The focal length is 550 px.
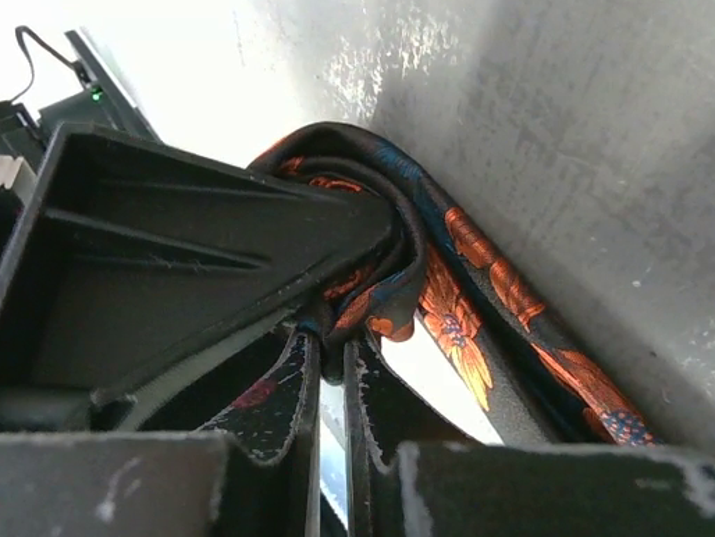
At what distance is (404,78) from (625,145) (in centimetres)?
5.3

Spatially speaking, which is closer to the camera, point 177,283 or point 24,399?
point 24,399

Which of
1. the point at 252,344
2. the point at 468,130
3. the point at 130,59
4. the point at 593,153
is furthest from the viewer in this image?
the point at 130,59

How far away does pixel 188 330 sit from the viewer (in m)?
0.115

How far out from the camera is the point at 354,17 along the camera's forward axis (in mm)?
121

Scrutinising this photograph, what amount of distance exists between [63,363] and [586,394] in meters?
0.105

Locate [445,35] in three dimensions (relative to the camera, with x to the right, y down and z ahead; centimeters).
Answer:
(1.6, -4.3, 9.9)

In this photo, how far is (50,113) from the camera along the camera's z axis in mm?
463

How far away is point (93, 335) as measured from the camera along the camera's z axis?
0.113 metres

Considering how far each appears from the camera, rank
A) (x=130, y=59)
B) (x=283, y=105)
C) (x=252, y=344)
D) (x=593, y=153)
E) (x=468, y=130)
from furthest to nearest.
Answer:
(x=130, y=59), (x=283, y=105), (x=252, y=344), (x=468, y=130), (x=593, y=153)

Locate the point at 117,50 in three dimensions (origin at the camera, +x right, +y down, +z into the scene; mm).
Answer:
(-173, -156, 384)

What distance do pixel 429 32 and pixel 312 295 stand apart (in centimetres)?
6.3

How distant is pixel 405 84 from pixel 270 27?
0.204 feet

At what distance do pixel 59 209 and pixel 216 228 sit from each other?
0.110 feet

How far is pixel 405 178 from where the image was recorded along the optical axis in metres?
0.131

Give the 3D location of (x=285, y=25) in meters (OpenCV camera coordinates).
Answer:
(-0.020, -0.068, 0.150)

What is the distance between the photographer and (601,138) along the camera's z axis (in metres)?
0.083

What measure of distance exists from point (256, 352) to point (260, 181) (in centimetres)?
4.6

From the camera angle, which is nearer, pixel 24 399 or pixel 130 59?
pixel 24 399

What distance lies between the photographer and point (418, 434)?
76 millimetres

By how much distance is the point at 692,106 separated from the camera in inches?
2.71

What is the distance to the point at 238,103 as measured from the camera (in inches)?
8.69

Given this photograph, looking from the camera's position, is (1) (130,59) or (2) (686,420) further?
(1) (130,59)
